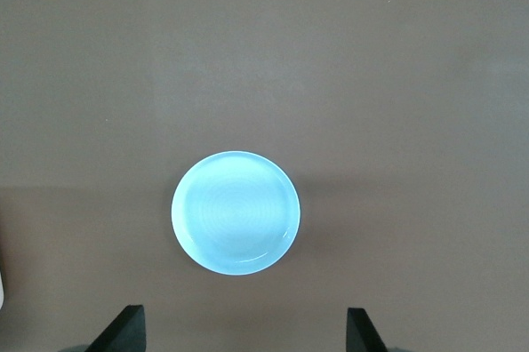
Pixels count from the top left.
In this picture, the light blue plate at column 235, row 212 is left of the gripper or right?
=> left
In gripper-forward terms, how far away is the light blue plate from the tips? Use m.
=> ~0.347 m
